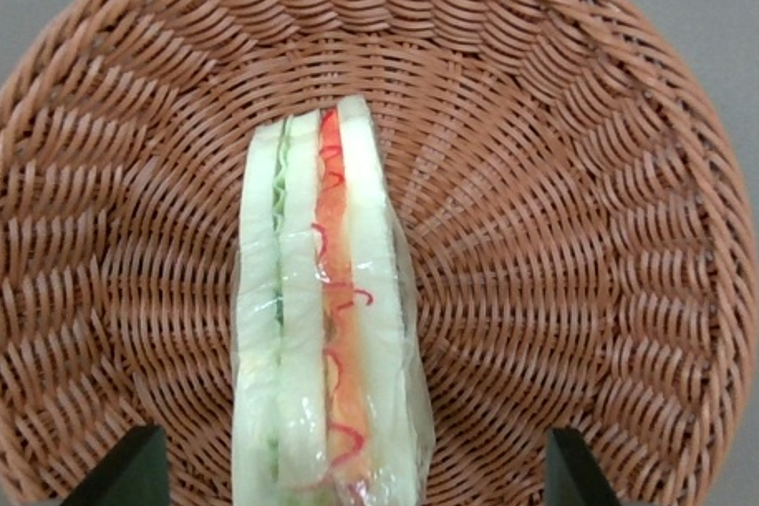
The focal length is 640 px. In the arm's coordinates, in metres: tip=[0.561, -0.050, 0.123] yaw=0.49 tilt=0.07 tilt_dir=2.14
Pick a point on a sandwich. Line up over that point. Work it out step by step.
Sandwich: pixel (325, 342)
Going straight down, the gripper lands at: (363, 424)
Gap right in the image ≈ -0.011 m
Gap up in the image ≈ 0.020 m
Image right, in the arm's axes = (cos(yaw), sin(yaw)) = (cos(0.49), sin(0.49)) = (0.882, 0.471)
Image up, in the arm's axes = (-sin(yaw), cos(yaw)) = (-0.471, 0.882)
Move = gap right · image right + gap up · image up = -0.011 · (0.882, 0.471) + 0.020 · (-0.471, 0.882) = (-0.019, 0.012) m
Target = tip + move = (0.561, -0.050) + (-0.019, 0.012) = (0.542, -0.038) m
Distance to move = √((-0.019)² + 0.012²) = 0.022 m
Lined up to begin with (within 0.02 m)? 0.022 ≥ 0.02, so no
